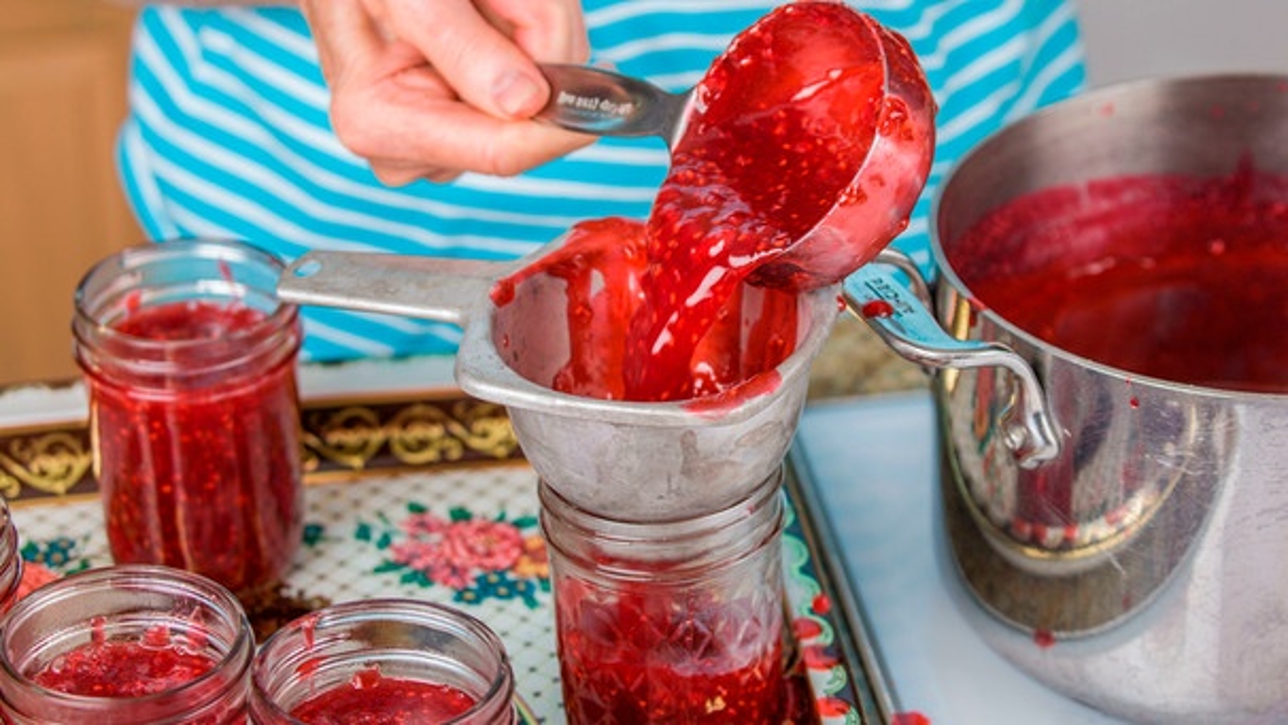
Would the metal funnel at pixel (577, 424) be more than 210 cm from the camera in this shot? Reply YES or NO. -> NO
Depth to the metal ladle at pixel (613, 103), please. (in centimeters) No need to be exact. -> 107 cm
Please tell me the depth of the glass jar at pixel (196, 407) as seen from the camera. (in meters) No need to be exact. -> 1.07 m
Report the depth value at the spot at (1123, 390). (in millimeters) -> 950 mm
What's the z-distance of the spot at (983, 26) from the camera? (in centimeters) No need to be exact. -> 131 cm
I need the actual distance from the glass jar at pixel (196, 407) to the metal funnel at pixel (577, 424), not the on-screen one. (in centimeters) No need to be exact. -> 20 cm
